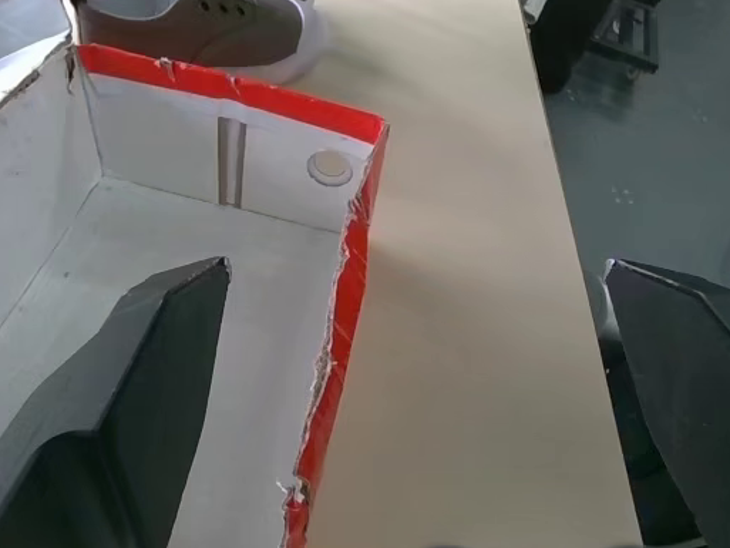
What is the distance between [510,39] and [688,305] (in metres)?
0.445

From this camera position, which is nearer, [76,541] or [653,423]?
[76,541]

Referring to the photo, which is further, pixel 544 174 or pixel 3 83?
pixel 544 174

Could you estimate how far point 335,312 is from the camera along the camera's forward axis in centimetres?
18.7

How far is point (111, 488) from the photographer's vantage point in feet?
0.214

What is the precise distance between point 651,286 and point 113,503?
8.1 cm

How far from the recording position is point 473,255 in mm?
313

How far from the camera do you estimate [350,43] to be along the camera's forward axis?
0.416 meters

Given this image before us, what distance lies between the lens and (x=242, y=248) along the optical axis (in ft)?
0.918

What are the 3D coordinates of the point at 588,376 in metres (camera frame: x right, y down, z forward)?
(0.111, 0.051, 0.280)

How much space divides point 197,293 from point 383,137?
0.165 m

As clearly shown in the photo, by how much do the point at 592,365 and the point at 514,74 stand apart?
253 mm

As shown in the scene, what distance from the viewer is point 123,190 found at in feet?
0.933

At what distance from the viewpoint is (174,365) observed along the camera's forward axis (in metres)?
0.078

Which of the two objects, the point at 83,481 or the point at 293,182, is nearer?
the point at 83,481

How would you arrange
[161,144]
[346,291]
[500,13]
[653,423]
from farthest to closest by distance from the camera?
1. [500,13]
2. [161,144]
3. [346,291]
4. [653,423]

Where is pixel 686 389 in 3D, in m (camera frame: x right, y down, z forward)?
(0.045, 0.016, 0.078)

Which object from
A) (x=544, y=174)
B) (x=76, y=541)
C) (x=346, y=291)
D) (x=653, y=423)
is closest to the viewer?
(x=76, y=541)

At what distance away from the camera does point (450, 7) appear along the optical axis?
48.0cm

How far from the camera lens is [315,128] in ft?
0.813

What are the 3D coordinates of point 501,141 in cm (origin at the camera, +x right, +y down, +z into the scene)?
(9.3, -9.1, 38.0)

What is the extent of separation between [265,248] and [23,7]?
14.4 centimetres
